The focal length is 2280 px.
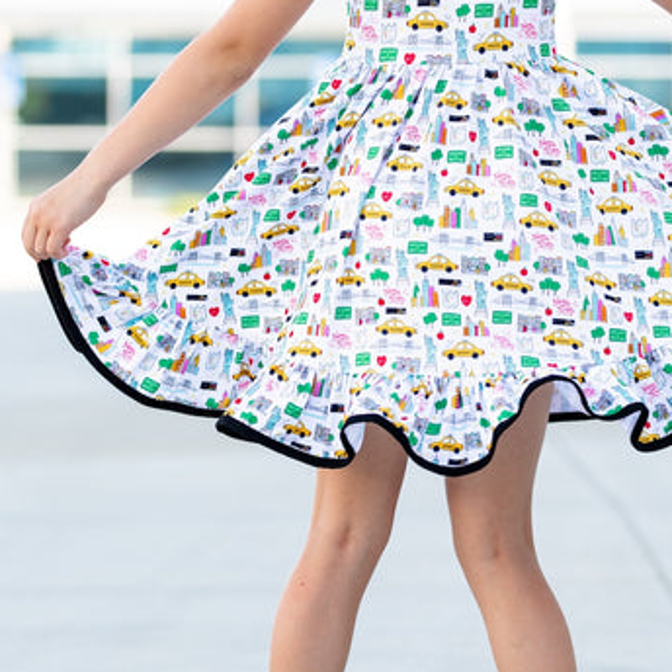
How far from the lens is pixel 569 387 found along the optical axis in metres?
3.13

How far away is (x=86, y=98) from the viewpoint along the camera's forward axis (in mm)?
36755

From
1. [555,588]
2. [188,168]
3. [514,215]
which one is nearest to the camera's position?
[514,215]

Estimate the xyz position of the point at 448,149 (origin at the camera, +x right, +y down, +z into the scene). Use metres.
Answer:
(0.15, -0.26, 3.13)

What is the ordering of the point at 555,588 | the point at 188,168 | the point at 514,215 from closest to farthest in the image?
the point at 514,215
the point at 555,588
the point at 188,168

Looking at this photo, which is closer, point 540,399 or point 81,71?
point 540,399

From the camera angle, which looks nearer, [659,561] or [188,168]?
[659,561]

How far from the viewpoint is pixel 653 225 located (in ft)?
10.5

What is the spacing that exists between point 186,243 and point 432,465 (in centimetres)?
52

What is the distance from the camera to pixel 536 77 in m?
3.22

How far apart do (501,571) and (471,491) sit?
0.39ft

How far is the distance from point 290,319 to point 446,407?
0.98 feet

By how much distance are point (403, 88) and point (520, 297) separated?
347 mm

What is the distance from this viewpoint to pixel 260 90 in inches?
1424

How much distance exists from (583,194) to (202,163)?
33232 millimetres

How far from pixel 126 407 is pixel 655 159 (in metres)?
6.66

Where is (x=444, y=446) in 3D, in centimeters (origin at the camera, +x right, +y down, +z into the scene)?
(14, 15, 304)

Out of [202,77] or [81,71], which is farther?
[81,71]

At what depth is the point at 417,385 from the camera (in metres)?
3.05

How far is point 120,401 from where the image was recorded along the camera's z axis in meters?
9.94

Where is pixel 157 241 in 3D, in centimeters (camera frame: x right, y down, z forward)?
(-26, -14, 327)

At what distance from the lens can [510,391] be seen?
3.04m

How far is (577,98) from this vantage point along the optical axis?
10.6 feet
